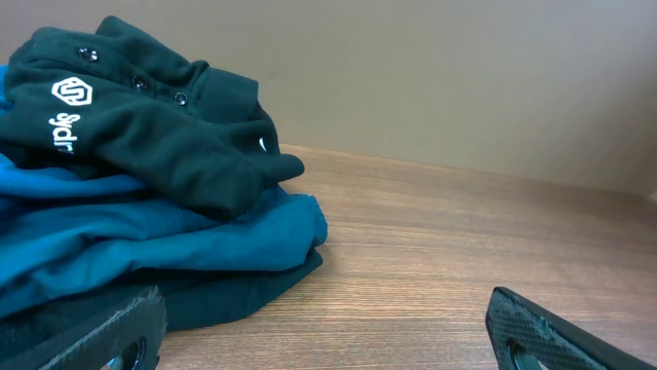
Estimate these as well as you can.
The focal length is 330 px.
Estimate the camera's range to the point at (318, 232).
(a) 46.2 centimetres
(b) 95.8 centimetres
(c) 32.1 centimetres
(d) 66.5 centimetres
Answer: (c) 32.1 centimetres
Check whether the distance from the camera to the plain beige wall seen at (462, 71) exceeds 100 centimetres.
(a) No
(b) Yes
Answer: (a) No
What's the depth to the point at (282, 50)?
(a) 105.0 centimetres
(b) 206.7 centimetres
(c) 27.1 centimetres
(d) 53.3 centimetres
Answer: (d) 53.3 centimetres
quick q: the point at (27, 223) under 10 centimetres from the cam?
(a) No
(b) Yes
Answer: (a) No
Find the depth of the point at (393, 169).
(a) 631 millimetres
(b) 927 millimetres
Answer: (a) 631 millimetres
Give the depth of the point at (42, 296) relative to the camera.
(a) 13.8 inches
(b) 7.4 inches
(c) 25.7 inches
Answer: (b) 7.4 inches
